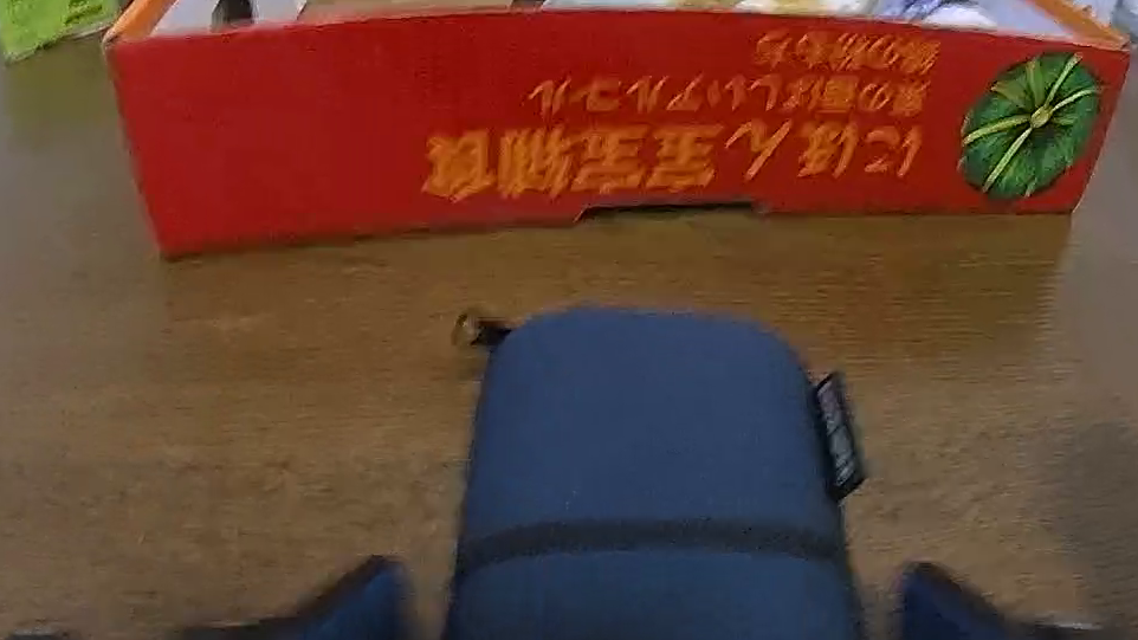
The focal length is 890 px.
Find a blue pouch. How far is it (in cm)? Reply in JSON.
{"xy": [650, 516], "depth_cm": 14.0}
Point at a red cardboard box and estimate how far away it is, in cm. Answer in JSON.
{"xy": [608, 137], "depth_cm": 25.0}
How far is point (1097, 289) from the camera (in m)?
0.275
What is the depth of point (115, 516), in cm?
16.9
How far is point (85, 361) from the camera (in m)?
0.205
